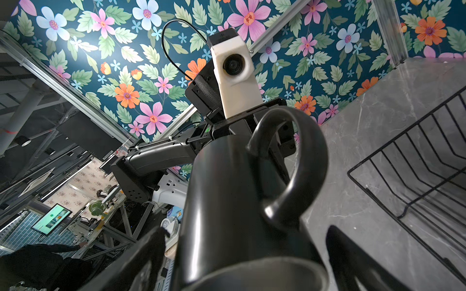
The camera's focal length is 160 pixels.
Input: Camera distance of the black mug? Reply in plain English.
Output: About 2.4 inches from the camera.
